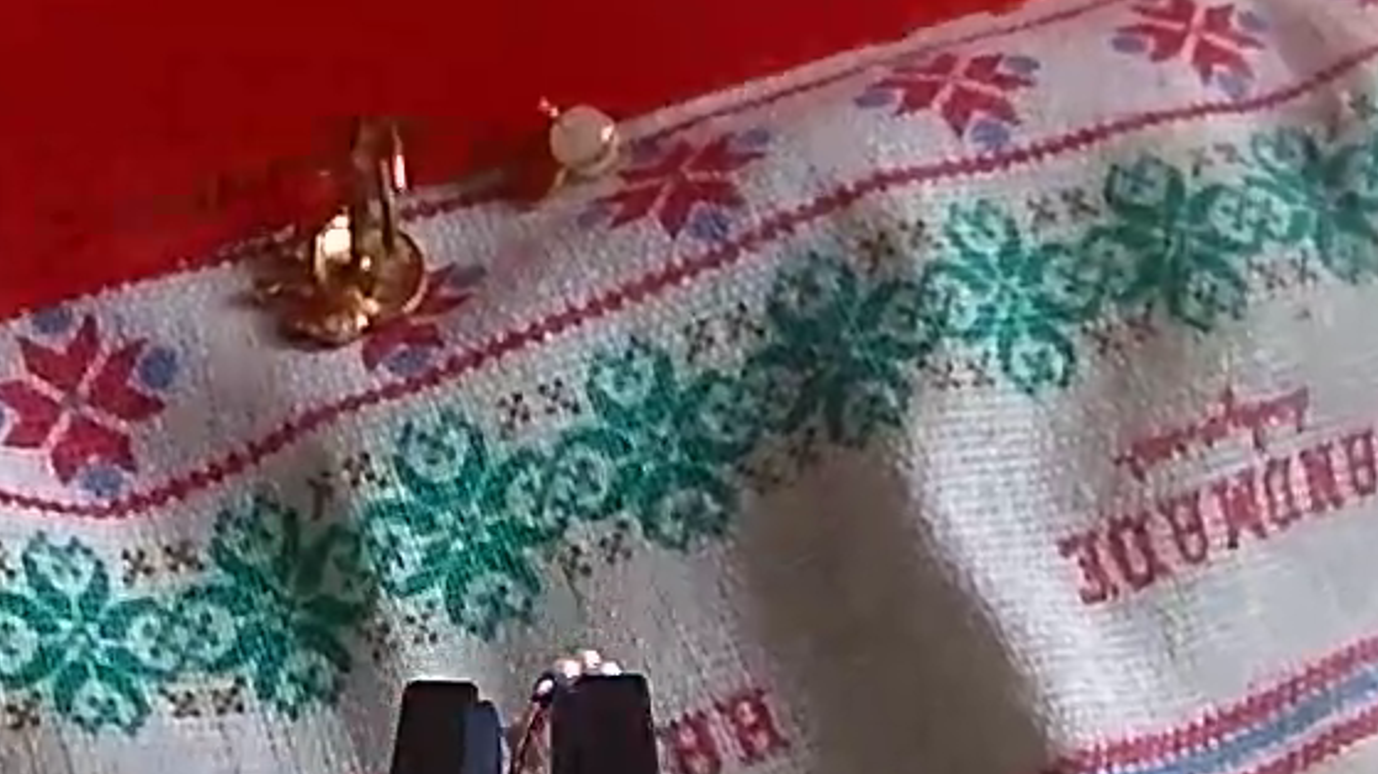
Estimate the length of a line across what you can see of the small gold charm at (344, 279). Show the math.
Real span: about 1.7 cm
Edge pixels: (303, 341), (405, 189)
Span in pixels = sqrt((405 - 303)^2 + (341 - 189)^2) = 183 px
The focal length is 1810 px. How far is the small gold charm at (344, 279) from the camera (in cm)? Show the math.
Distance from the camera = focal length * real span / span in pixels = 1810 * 1.7 / 183 = 16.8 cm
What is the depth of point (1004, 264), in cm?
16.2
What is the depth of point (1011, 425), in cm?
15.4
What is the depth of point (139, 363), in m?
0.16
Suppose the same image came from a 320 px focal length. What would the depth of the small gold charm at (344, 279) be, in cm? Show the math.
Distance from the camera = focal length * real span / span in pixels = 320 * 1.7 / 183 = 3.0 cm
